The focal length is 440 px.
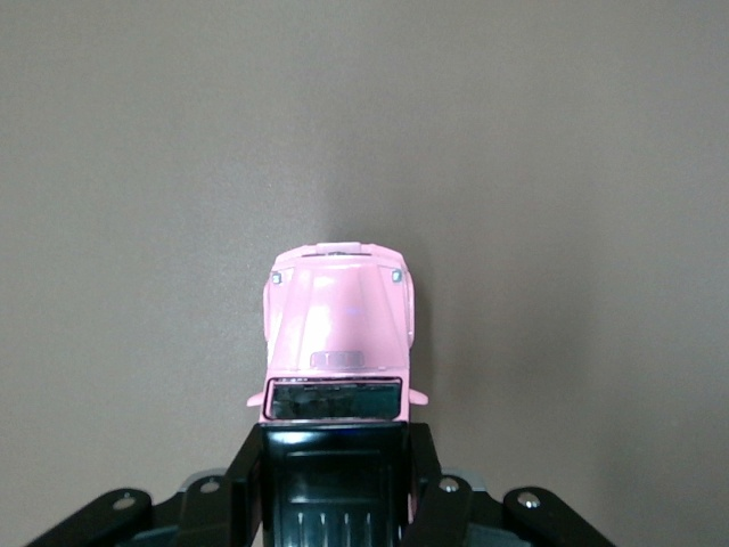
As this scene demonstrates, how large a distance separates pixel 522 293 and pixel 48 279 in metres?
0.228

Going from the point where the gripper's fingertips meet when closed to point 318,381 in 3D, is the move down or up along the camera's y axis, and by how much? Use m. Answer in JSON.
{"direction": "up", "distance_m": 0.030}

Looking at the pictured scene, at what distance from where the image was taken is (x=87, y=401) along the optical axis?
0.682ft

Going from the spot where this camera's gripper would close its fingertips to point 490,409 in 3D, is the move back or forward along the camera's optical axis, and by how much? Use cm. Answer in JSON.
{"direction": "forward", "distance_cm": 4.7}

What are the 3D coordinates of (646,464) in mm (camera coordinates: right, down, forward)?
(135, 90, 212)

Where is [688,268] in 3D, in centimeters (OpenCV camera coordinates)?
(15.8, -0.5, 21.6)

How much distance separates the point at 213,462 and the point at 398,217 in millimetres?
146

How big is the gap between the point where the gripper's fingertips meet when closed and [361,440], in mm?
41

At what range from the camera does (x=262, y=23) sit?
0.217 m

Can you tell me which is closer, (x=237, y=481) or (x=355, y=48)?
(x=237, y=481)

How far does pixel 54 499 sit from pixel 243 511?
0.147 m

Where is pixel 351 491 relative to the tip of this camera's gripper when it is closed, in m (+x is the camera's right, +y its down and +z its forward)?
(0.006, -0.001, -0.038)

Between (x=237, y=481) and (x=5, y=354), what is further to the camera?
(x=5, y=354)

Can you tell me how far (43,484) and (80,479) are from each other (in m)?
0.017

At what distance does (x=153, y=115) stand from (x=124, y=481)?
0.577 ft

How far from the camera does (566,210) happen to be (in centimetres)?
21.6

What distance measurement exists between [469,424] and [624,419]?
0.076 meters

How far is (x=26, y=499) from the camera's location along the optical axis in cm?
20.5

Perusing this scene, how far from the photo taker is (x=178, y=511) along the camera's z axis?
114 mm

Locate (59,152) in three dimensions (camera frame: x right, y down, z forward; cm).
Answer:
(-15.0, -6.1, 21.3)

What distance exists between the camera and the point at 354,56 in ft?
0.714

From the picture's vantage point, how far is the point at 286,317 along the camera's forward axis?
0.145 metres

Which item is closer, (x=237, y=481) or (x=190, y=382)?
(x=237, y=481)

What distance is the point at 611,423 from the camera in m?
0.212

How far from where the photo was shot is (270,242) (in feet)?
0.698
